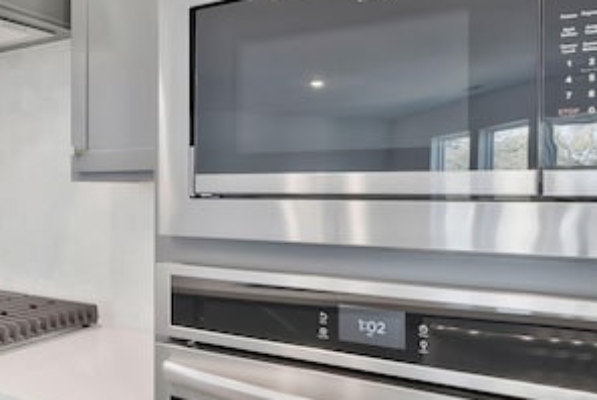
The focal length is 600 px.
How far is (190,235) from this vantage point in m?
1.00

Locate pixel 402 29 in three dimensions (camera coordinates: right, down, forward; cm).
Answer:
(13, -23, 85)

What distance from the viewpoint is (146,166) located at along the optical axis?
1.44 metres

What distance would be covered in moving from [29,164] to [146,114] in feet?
3.11

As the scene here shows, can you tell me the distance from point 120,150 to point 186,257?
57 cm

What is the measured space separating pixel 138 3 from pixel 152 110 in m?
0.27

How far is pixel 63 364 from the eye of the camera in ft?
4.82

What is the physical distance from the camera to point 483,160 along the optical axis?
0.80 meters

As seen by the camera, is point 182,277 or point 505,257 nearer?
point 505,257

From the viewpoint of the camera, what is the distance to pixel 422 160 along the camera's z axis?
831 millimetres

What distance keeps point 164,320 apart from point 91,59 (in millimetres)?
822

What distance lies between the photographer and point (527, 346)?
79 cm

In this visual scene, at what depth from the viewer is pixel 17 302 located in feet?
6.34

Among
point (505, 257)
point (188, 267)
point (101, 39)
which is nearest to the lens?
point (505, 257)

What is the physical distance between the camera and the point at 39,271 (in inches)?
83.1

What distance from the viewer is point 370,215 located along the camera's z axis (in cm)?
86

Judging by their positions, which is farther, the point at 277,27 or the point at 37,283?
the point at 37,283

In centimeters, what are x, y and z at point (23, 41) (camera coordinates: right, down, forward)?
(-96, -56, 194)

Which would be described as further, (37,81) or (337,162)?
(37,81)

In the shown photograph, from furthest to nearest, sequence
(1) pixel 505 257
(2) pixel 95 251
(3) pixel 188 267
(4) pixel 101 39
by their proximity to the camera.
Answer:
(2) pixel 95 251
(4) pixel 101 39
(3) pixel 188 267
(1) pixel 505 257

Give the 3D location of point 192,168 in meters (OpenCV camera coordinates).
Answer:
(-0.18, -0.05, 0.99)

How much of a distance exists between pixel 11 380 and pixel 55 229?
88 cm

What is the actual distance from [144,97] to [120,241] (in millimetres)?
682
